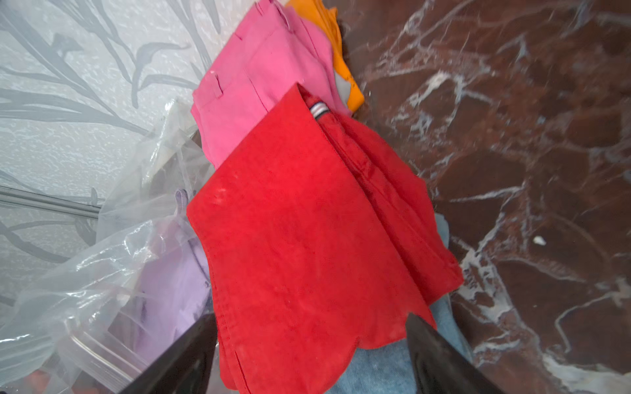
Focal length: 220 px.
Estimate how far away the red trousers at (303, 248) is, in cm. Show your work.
Real span ≈ 24.7 cm
Edges: (239, 144), (365, 348)
Apparent span = √((365 − 239)² + (348 − 144)²) = 240 px
Distance from the camera = focal length × real span / apparent span = 220 × 24.7 / 240 = 22.6 cm
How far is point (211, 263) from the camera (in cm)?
27.2
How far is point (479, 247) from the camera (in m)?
0.214
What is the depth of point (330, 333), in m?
0.183
